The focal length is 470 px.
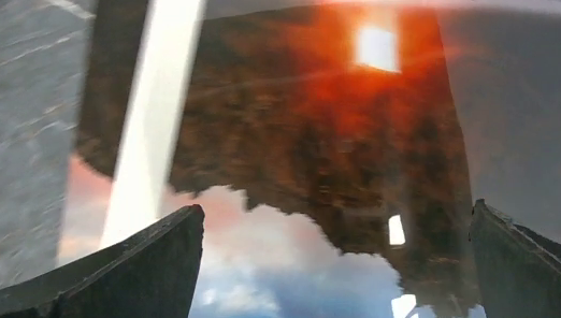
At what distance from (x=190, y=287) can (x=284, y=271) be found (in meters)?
0.098

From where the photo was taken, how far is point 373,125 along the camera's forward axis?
0.750ft

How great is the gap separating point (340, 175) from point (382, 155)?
0.076 ft

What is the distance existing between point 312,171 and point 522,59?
0.396 ft

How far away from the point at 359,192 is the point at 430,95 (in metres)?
0.061

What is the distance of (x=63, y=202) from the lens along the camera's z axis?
250mm

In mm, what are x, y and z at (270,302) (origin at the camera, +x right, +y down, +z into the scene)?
(-4, 71, 231)

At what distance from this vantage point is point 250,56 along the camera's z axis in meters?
0.240

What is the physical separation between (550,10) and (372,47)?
9.3cm

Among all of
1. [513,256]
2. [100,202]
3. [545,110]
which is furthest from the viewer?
[100,202]

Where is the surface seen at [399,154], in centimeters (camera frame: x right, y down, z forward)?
(5.9, -0.2, 22.6)

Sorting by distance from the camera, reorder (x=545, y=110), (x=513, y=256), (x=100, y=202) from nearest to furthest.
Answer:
(x=513, y=256) → (x=545, y=110) → (x=100, y=202)

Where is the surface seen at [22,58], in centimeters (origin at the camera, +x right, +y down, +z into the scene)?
(-13.2, -5.2, 25.9)

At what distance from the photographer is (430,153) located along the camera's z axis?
0.224 metres

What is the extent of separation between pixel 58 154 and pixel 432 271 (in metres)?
0.198

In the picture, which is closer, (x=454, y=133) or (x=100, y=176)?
(x=454, y=133)

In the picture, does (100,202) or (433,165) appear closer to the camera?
(433,165)

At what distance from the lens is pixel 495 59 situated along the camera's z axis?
22.3 cm

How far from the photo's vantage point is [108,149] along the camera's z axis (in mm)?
248

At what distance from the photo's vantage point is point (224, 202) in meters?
0.237

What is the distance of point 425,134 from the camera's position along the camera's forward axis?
22.5 cm

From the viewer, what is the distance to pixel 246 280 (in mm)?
233

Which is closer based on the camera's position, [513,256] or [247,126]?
[513,256]
